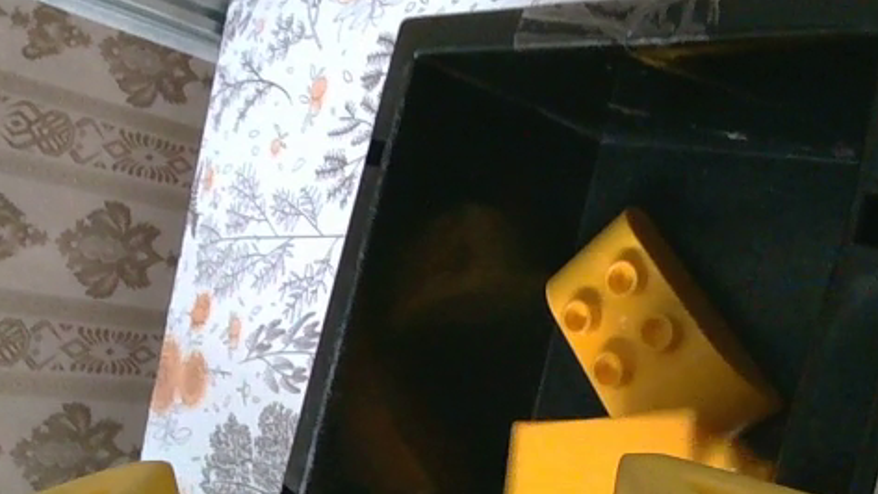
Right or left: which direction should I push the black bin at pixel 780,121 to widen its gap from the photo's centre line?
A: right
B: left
A
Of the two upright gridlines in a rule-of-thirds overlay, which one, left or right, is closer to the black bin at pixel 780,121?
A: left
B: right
B
